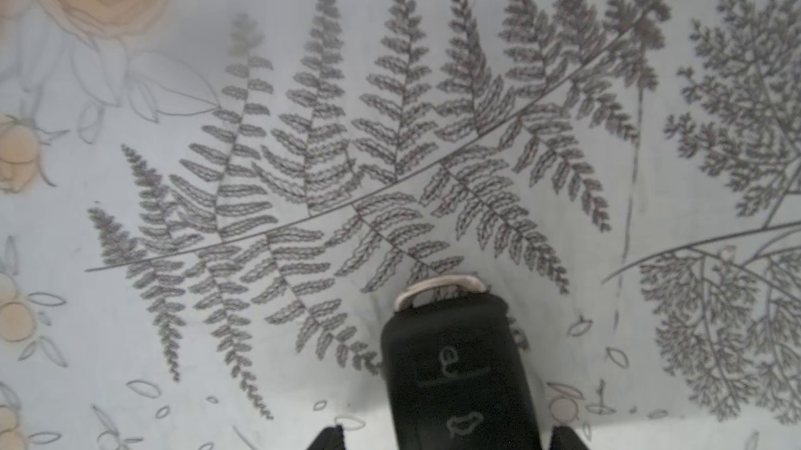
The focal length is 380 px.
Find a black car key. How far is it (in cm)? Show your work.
Location: (453, 366)
Endpoints: (397, 440), (532, 410)
Size in pixels = √((532 − 397)² + (440 − 410)²) = 138 px
True size ≈ 3.1 cm
Distance = focal length × true size ÷ size in pixels = 380 × 3.1 ÷ 138 = 8.5 cm
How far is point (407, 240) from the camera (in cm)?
9.9
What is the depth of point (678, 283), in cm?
9.6
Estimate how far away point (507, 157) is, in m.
0.095
